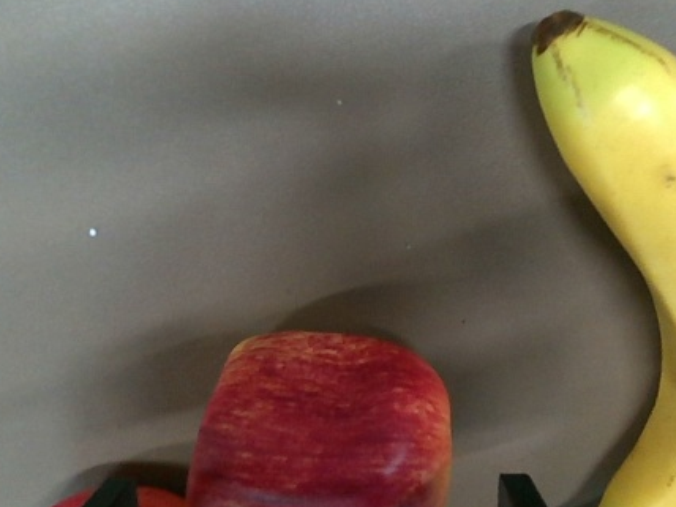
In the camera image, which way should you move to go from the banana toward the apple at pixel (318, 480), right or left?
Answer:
left
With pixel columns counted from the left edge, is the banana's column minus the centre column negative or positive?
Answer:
positive
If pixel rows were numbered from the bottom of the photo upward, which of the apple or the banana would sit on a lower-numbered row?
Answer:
the apple
